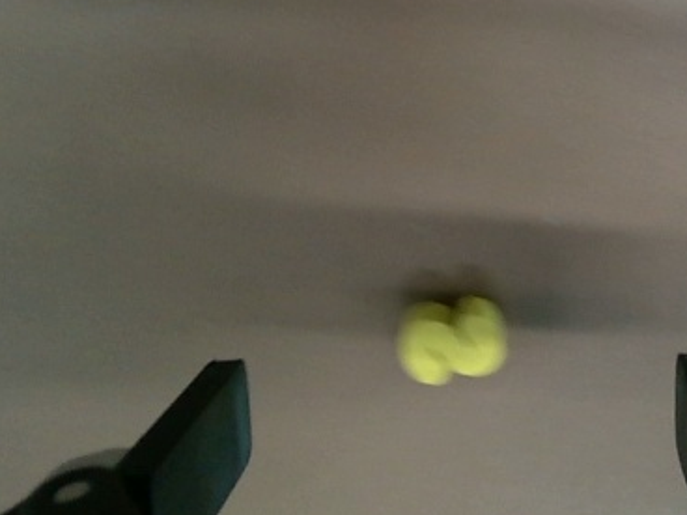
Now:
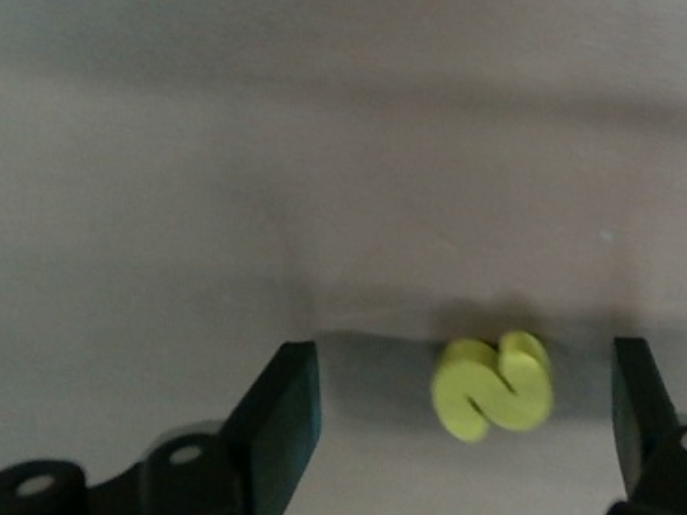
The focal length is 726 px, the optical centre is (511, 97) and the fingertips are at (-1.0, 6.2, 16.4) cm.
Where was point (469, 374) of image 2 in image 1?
[429, 331]
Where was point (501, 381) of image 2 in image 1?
[460, 337]
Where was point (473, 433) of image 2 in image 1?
[433, 378]
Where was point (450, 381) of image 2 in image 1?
[411, 337]
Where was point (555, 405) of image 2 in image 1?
[509, 354]
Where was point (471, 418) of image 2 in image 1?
[431, 366]
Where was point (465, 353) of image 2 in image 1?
[424, 313]
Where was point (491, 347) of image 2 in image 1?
[449, 307]
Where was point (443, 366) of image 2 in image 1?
[404, 325]
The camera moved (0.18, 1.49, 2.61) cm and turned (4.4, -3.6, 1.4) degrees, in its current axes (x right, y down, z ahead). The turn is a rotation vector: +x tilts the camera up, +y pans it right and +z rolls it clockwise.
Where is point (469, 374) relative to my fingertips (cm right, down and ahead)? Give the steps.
Match in image 1: (429, 331)
Lens distortion: small
With the camera's turn undone = (429, 331) rotated by (-4.4, 3.6, -1.4) degrees = (480, 394)
Parallax in y = 394 − 374 = 20 px
Pixels from centre = 394 − 97 = 297 px
Depth = (focal length × move down − pixels from centre × move ahead) ÷ parallax = (726 × 1.49 − 297 × 2.61) ÷ 20 = (1081.74 − 775.17) ÷ 20 = 306.57 ÷ 20 = 15.3 cm
Right of the camera = (x − centre x) × depth ÷ focal length = (469 − 511) × 15.3 ÷ 726 = -0.9 cm
Down from the camera = (y − centre y) × depth ÷ focal length = (374 − 97) × 15.3 ÷ 726 = 5.8 cm
From the fingertips = (right, down, depth) − fingertips = (-0.9, 5.8, 15.3) − (-1.0, 6.2, 16.4) = (0.1, -0.4, -1.1) cm
Would the fingertips close on that exact spot? yes
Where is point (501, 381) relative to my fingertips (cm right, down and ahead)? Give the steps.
Match in image 1: (460, 337)
Lens distortion: small
With the camera's turn undone = (460, 337) rotated by (-4.4, 3.6, -1.4) degrees = (512, 401)
Parallax in y = 401 − 381 = 20 px
Pixels from centre = 401 − 97 = 304 px
Depth = (focal length × move down − pixels from centre × move ahead) ÷ parallax = (726 × 1.49 − 304 × 2.61) ÷ 20 = (1081.74 − 793.44) ÷ 20 = 288.3 ÷ 20 = 14.4 cm
Right of the camera = (x − centre x) × depth ÷ focal length = (501 − 511) × 14.4 ÷ 726 = -0.2 cm
Down from the camera = (y − centre y) × depth ÷ focal length = (381 − 97) × 14.4 ÷ 726 = 5.6 cm
From the fingertips = (right, down, depth) − fingertips = (-0.2, 5.6, 14.4) − (-1.0, 6.2, 16.4) = (0.8, -0.6, -2.0) cm
Would the fingertips close on that exact spot? yes
